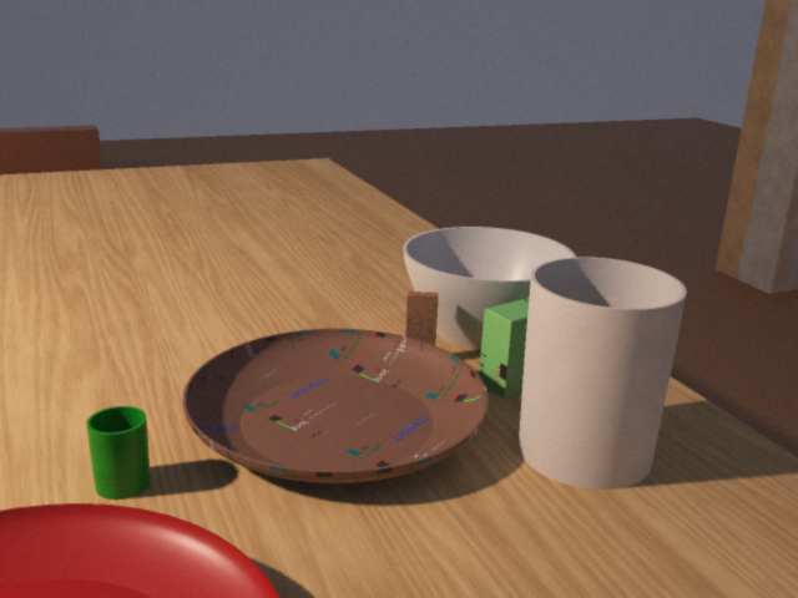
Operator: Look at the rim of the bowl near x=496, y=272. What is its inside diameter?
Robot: 0.155 metres.
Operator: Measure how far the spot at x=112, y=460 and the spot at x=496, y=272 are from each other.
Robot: 0.451 metres.
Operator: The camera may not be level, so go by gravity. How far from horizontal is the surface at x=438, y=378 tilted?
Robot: 29 deg.
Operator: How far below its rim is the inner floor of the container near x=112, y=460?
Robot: 0.039 metres.
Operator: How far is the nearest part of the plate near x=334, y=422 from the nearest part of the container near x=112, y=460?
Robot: 0.031 metres.
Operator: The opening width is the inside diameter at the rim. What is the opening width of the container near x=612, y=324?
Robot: 0.096 metres.
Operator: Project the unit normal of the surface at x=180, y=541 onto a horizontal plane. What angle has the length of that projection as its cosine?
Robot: 53 deg.
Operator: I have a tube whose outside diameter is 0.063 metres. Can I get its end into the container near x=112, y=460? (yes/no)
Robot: No.
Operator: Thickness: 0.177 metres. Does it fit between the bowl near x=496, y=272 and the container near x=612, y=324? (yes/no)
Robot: No.
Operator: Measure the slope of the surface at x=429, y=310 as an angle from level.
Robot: 90 deg.
